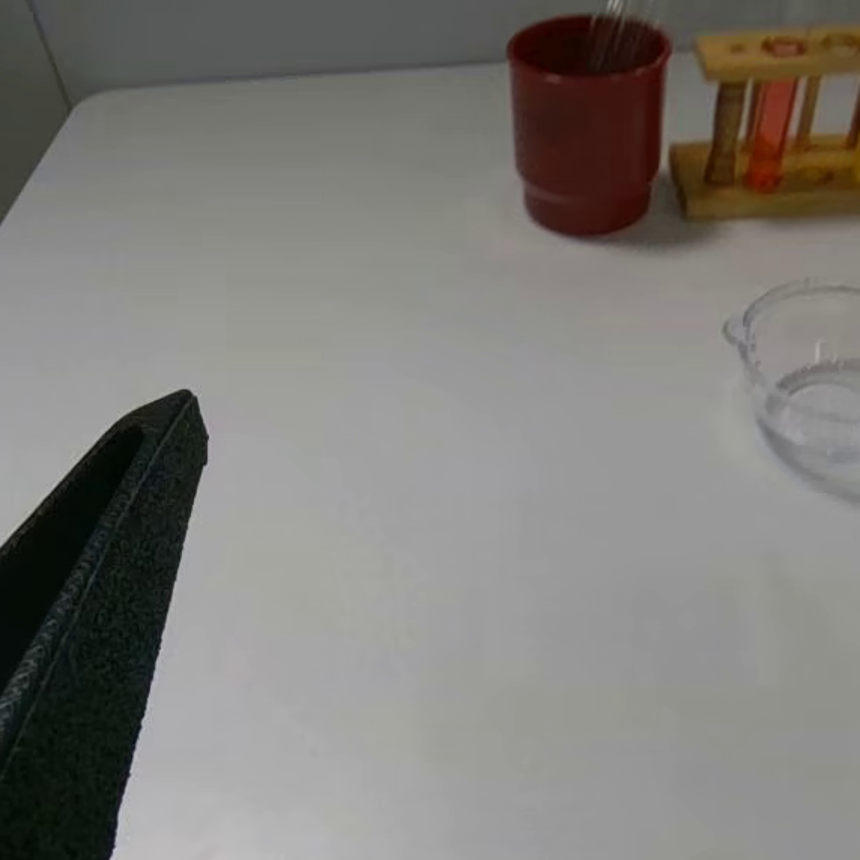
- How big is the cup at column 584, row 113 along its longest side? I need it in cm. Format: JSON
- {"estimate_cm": 11.5}
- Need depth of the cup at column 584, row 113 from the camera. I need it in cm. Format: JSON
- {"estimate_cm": 46.2}
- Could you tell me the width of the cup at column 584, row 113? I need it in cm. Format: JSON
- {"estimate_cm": 7.2}
